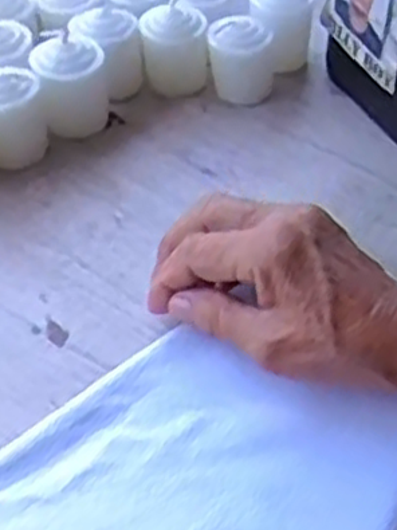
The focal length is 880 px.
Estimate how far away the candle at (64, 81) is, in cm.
49.0
